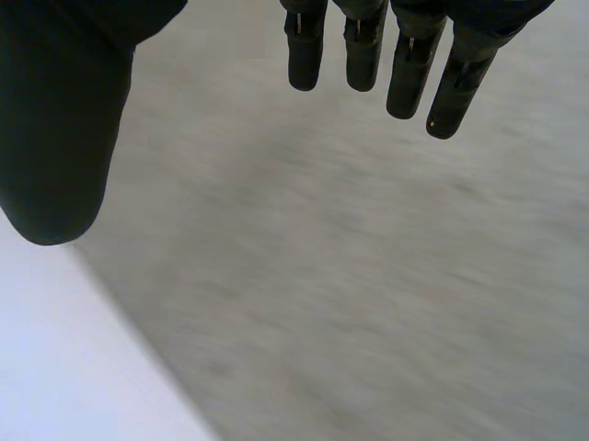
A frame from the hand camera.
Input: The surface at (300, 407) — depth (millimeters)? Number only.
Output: 551
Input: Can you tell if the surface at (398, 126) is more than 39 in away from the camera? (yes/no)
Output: no
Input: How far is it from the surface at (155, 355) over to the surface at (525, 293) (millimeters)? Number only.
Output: 596
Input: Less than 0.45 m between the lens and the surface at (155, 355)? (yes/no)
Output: no
